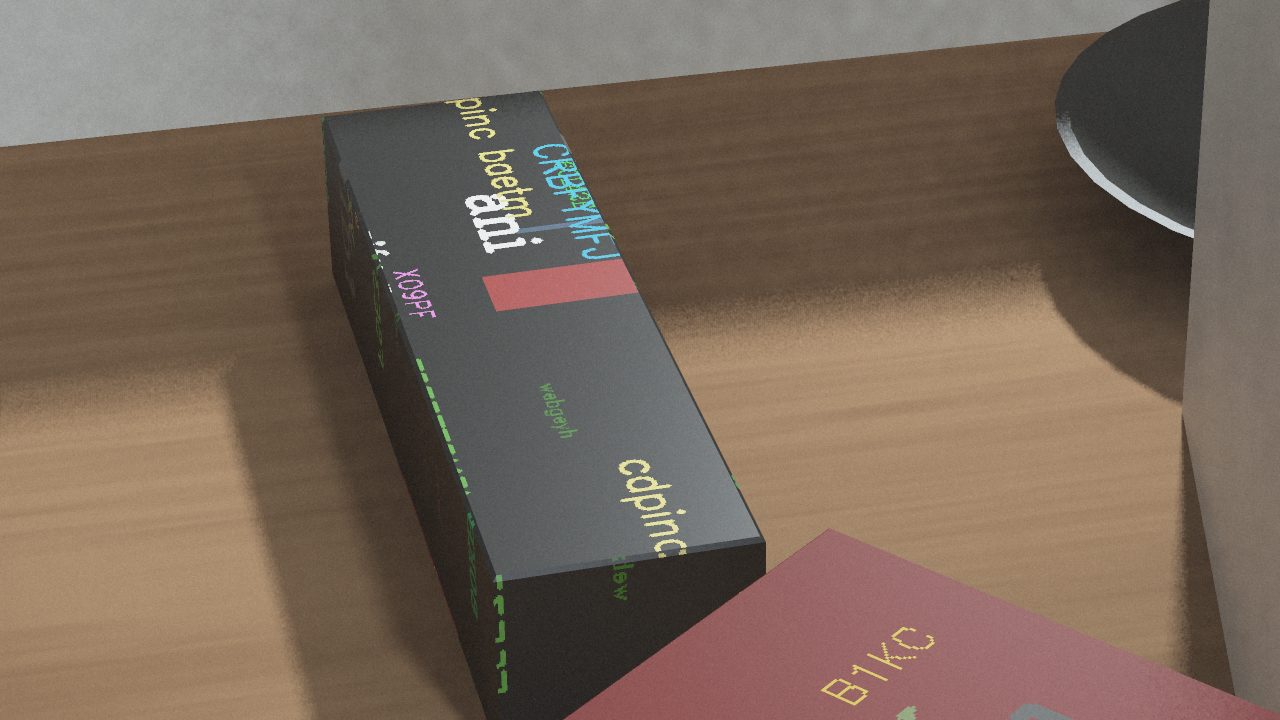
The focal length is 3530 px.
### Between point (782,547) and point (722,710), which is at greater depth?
point (782,547)

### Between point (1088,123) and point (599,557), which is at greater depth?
point (1088,123)

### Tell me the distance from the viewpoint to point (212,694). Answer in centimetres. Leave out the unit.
62.8

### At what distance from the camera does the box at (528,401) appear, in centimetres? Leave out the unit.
63.8

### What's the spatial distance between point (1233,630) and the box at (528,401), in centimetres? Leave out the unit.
13.2

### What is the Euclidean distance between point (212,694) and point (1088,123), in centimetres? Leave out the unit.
25.2

